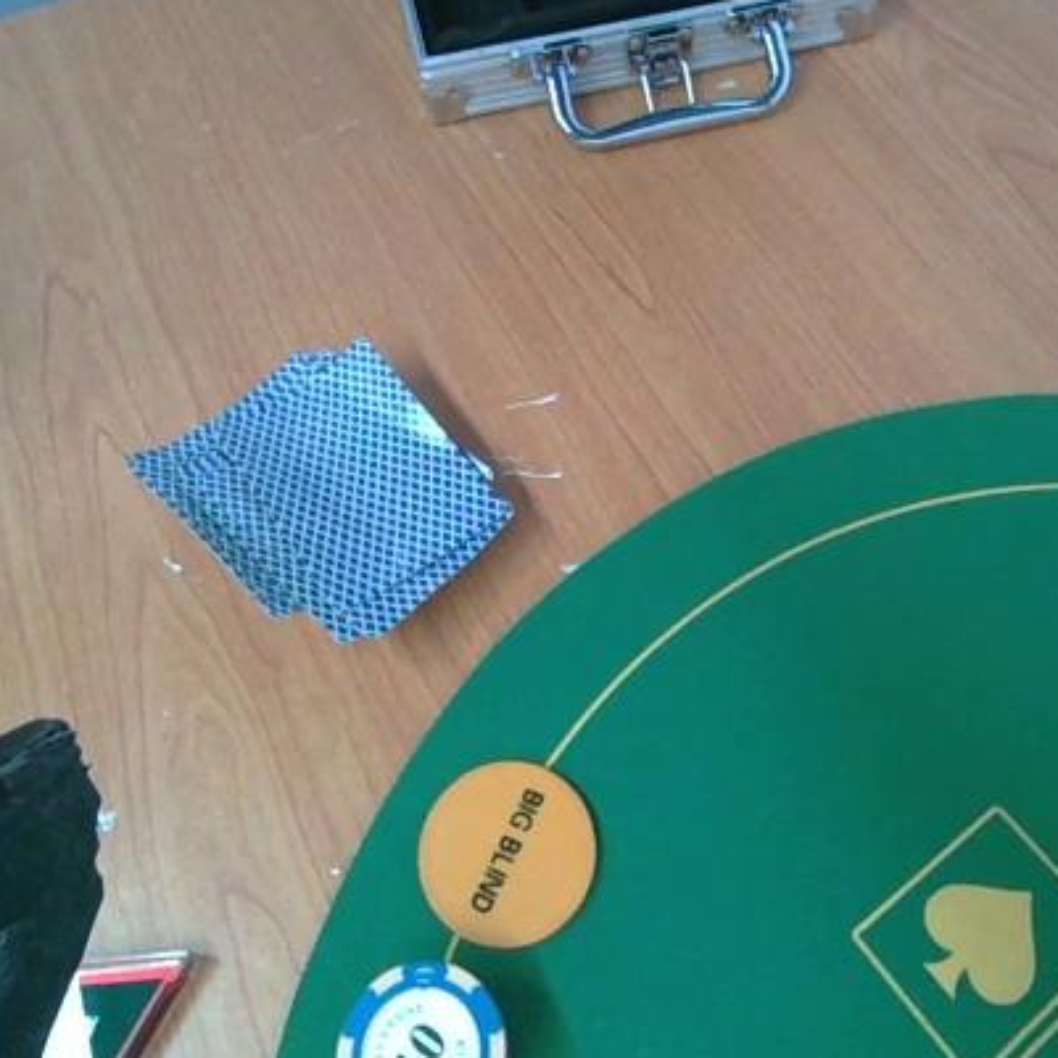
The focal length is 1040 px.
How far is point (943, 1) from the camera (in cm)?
48.3
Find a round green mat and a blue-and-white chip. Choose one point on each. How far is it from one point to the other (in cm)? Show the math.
Round green mat: pixel (1009, 647), depth ≈ 31.0 cm
Blue-and-white chip: pixel (423, 1022), depth ≈ 24.4 cm
Offset across the image ≈ 18.3 cm
Depth offset = 31.0 − 24.4 = 6.6 cm
Distance = √(offset across the image² + depth offset²) = √(18.3² + 6.6²) = 19.5 cm
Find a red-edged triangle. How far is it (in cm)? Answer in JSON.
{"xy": [138, 988], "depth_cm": 27.1}
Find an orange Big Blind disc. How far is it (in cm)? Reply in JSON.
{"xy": [507, 853], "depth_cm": 28.2}
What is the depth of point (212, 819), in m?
0.30
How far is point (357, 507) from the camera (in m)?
0.33
